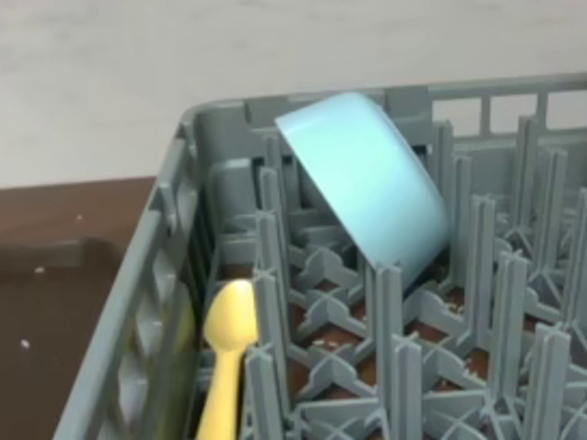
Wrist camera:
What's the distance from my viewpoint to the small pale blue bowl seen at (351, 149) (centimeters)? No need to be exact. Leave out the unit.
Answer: 35
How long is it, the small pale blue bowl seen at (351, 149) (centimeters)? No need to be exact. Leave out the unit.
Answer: 10
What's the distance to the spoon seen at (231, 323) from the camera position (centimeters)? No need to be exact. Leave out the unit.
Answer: 37
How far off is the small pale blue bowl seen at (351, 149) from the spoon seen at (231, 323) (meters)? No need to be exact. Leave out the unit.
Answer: 0.11
